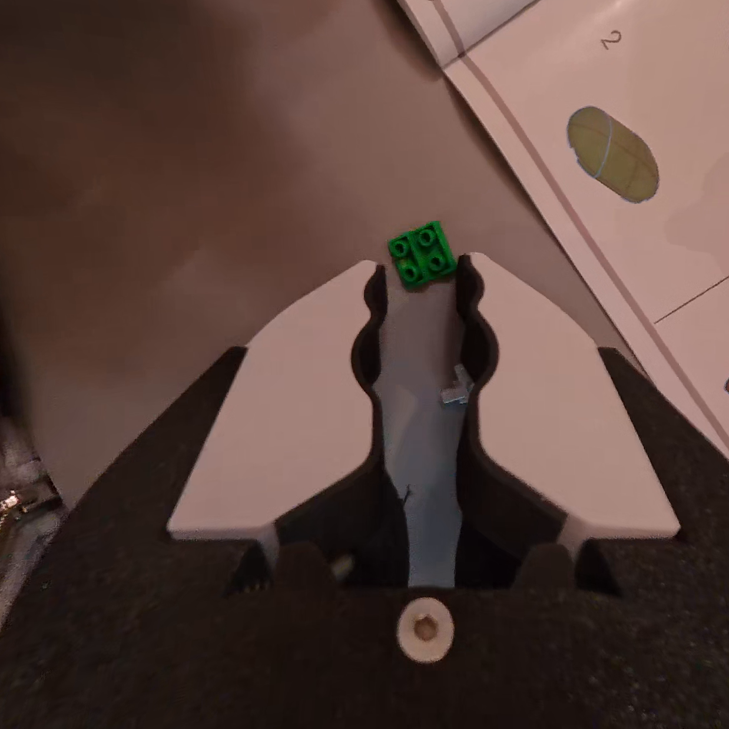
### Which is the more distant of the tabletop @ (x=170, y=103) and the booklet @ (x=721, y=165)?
the tabletop

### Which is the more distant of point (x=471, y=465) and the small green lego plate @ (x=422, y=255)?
the small green lego plate @ (x=422, y=255)

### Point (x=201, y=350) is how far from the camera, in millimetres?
168 mm

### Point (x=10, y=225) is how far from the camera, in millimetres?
179 mm

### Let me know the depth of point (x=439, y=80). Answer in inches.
5.2 in

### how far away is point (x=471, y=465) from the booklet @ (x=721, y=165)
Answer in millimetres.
118 mm

